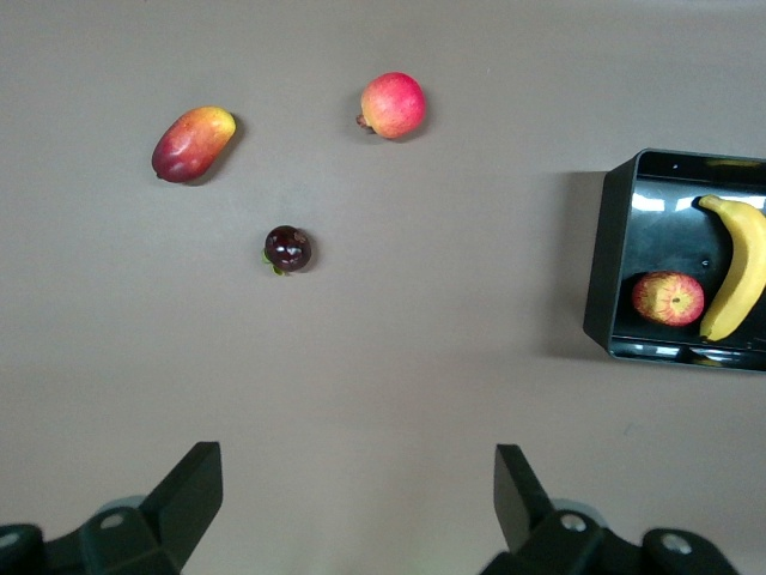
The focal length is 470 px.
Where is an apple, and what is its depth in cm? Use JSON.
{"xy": [668, 298], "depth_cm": 56.3}
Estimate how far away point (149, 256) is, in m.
0.649
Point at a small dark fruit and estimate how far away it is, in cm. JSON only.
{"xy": [289, 246], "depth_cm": 58.9}
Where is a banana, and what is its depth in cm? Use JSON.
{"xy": [743, 284], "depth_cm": 58.5}
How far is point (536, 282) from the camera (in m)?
0.634
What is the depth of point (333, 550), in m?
0.689
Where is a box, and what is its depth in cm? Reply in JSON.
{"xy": [655, 228], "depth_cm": 61.9}
